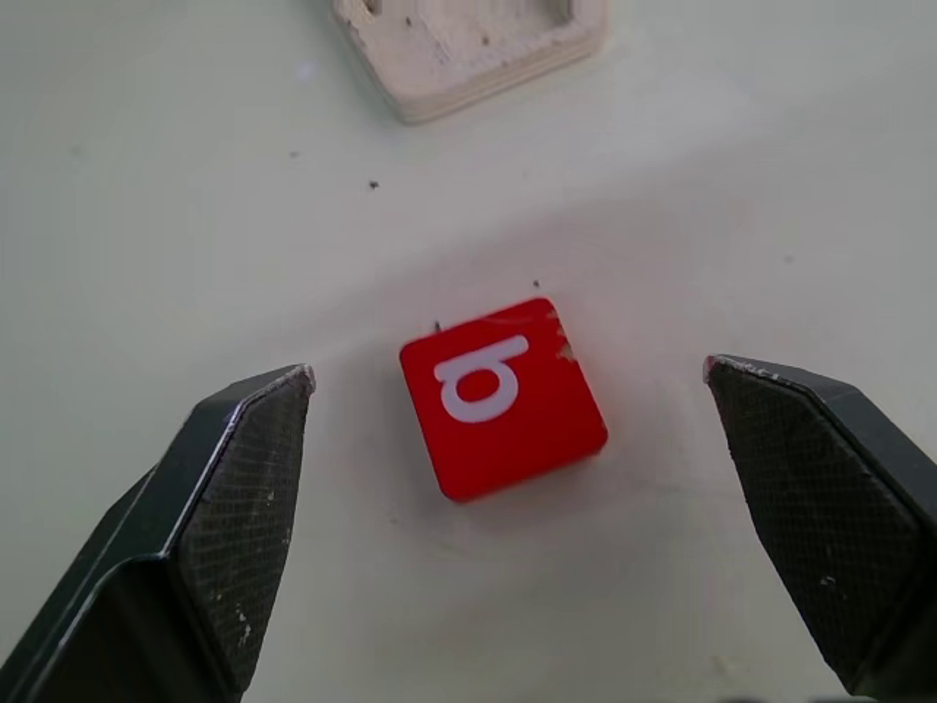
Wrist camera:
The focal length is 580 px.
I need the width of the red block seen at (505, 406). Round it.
3 centimetres

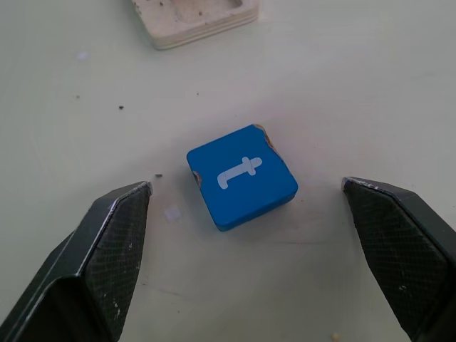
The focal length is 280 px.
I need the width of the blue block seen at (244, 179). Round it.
3 centimetres

